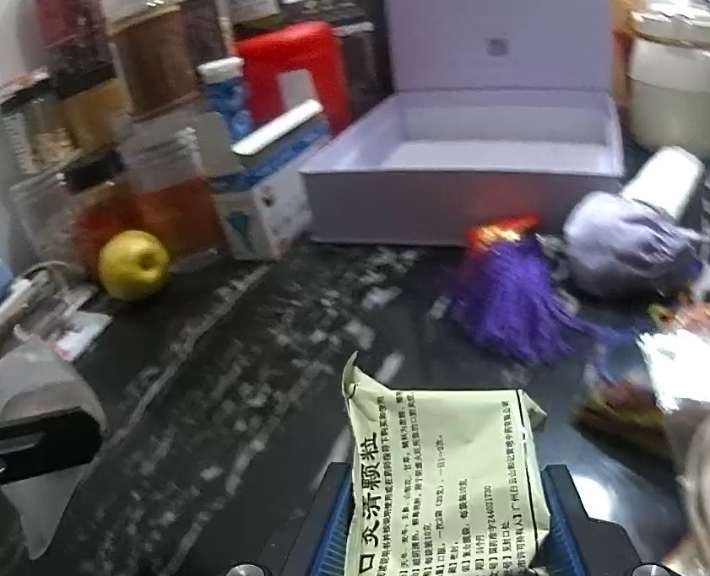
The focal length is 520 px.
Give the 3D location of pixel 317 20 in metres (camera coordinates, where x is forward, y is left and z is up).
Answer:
(0.500, 0.050, 0.282)

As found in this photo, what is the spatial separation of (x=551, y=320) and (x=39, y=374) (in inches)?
9.30

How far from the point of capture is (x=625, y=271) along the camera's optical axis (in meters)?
0.260

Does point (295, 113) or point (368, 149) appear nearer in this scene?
point (295, 113)

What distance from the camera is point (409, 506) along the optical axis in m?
0.105

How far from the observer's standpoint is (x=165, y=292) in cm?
39.2

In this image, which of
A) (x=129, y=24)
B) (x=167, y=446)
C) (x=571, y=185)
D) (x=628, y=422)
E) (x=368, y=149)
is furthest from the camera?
(x=368, y=149)

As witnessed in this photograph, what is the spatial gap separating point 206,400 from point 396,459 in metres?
0.191

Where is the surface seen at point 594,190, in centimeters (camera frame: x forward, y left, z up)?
(29.3, -14.5, 6.3)

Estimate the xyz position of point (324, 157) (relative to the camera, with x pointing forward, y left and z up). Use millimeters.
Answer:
(399, 26, 102)

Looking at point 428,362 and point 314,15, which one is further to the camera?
point 314,15

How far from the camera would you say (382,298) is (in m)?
0.321

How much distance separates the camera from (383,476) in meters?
0.111

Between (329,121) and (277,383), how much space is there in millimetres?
274

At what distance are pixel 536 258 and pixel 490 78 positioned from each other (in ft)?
0.942

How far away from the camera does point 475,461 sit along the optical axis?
10.8cm

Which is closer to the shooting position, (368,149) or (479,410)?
(479,410)

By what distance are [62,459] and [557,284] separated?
0.273 meters

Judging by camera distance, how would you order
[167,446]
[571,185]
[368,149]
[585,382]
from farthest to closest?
[368,149] > [571,185] > [167,446] > [585,382]

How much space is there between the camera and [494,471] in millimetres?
106

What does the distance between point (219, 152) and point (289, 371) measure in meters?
0.168

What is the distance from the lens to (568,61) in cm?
44.3

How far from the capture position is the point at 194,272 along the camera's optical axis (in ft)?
1.330
